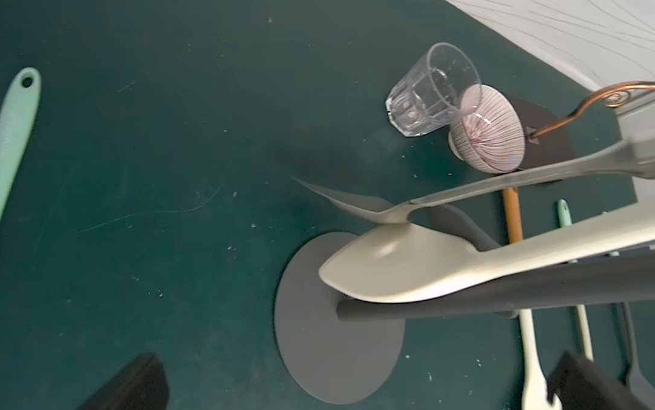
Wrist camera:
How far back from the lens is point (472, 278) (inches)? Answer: Approximately 9.5 in.
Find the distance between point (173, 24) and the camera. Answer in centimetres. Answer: About 38.0 cm from the camera.
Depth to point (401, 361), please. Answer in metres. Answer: Depth: 0.415 m.
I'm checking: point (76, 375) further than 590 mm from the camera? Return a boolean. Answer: false
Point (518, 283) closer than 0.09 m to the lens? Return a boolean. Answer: false
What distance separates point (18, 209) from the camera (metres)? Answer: About 0.299 m from the camera.
